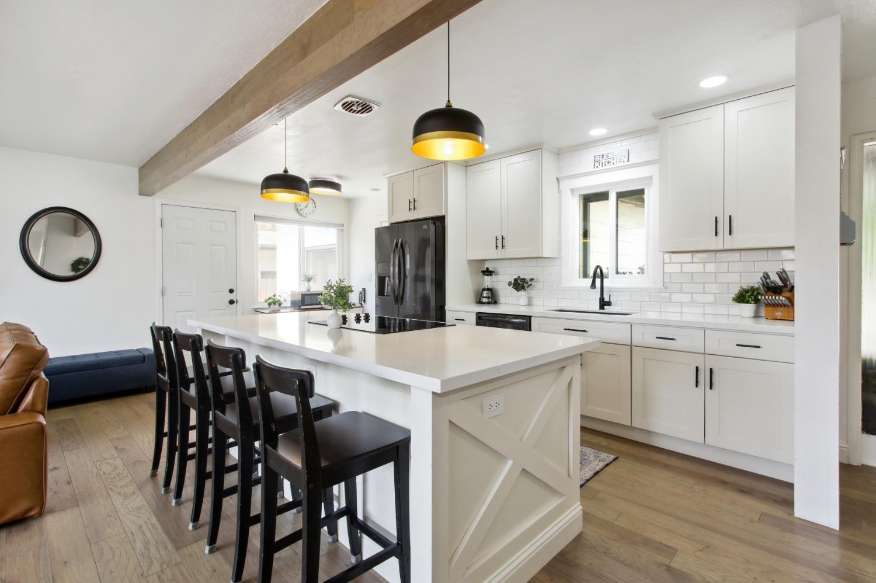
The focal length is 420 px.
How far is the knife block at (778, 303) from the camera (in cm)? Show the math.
Edges: (763, 305), (794, 305)
Real size ≈ 20.4 cm
Size in the image = 794 − 763 = 31 px
Distance from the camera = focal length × real size / size in the image = 420 × 20.4 / 31 = 276.4 cm
